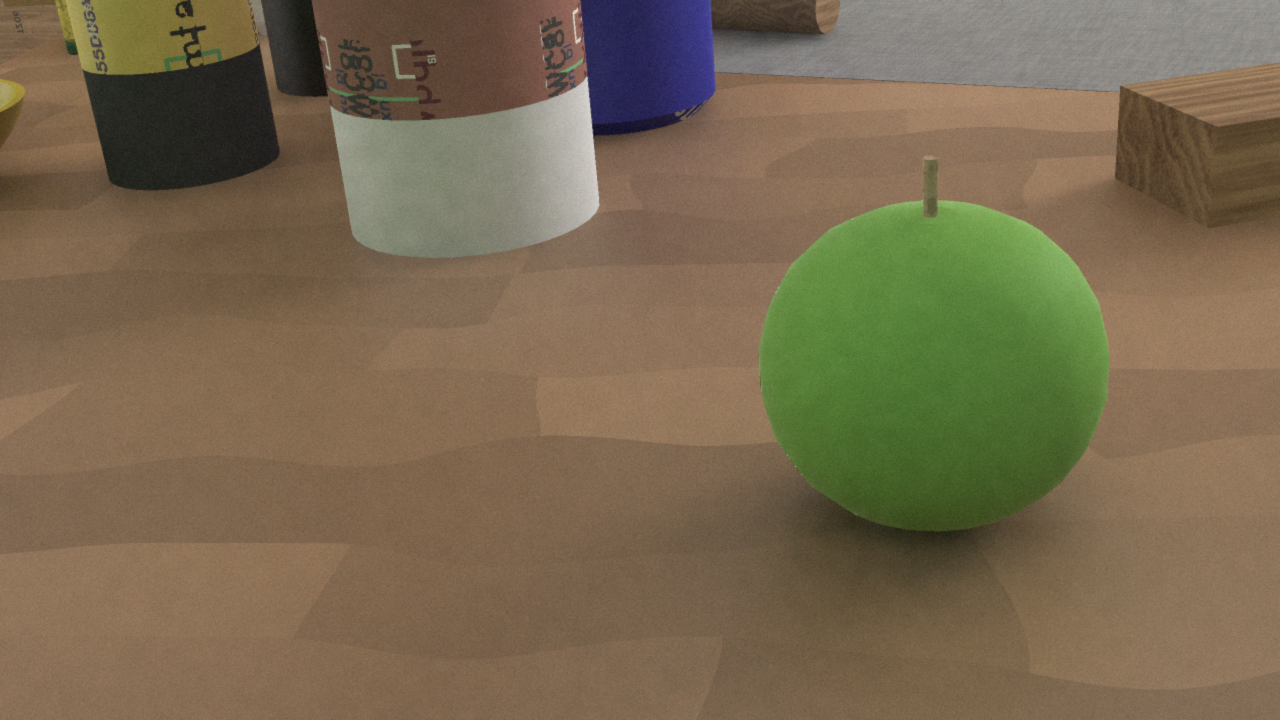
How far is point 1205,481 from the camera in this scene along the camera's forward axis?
270 mm

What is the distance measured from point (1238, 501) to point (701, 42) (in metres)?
0.30

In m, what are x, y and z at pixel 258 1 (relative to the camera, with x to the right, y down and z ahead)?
(-0.189, -0.177, 0.720)

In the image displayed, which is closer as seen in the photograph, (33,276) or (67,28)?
(33,276)

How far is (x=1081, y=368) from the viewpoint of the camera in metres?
0.24

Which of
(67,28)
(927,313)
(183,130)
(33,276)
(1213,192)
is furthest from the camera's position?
(67,28)

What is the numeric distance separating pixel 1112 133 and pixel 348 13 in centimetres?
24.4

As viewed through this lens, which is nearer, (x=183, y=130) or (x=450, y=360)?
(x=450, y=360)

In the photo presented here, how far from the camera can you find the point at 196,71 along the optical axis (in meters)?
0.48

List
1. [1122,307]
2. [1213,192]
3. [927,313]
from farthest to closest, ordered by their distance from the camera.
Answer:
[1213,192] → [1122,307] → [927,313]

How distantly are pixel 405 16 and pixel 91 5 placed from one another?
0.487ft

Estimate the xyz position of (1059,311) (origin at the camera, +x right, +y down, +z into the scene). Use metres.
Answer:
(0.068, -0.008, 0.236)

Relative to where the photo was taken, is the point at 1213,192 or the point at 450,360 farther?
the point at 1213,192

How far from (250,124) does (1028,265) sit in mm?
338

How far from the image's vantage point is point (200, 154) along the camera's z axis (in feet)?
1.62

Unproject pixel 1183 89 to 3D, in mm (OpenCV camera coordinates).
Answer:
(152, -76, 408)

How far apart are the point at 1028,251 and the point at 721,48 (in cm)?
39.9

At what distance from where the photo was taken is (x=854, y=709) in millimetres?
219

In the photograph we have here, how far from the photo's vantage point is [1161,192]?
405 mm

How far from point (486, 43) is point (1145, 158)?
18.7cm

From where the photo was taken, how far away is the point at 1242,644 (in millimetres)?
225

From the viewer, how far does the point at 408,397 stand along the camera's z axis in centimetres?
33.1

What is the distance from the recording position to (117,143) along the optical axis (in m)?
0.49
